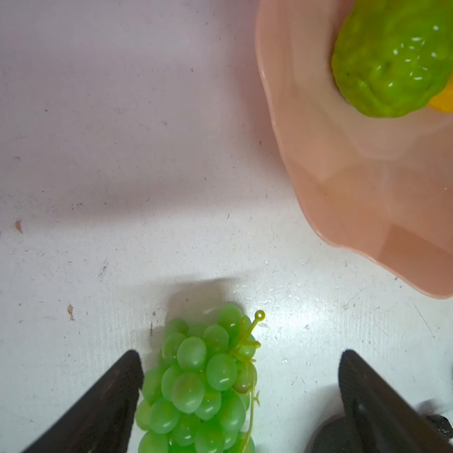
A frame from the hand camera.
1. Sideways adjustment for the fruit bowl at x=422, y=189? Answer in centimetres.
15.3 centimetres right
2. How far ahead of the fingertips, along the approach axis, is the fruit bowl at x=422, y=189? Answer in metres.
About 0.134 metres
